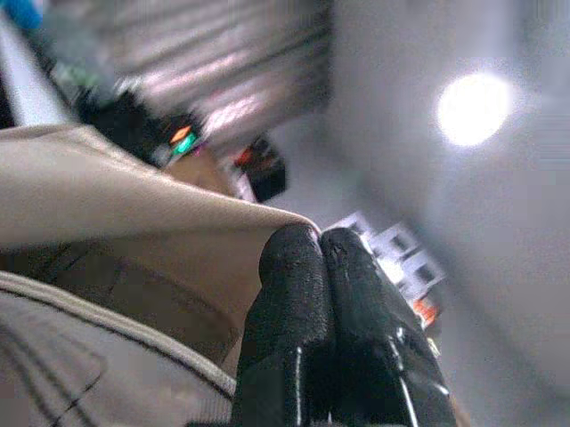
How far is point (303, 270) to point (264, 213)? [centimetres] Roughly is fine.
about 3 cm
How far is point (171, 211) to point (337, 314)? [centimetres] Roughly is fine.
about 5 cm
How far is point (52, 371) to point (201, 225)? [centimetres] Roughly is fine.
about 7 cm
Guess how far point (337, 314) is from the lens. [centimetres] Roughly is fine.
about 6 cm
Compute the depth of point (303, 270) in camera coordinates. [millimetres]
about 68 mm
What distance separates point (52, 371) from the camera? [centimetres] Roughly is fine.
about 11 cm
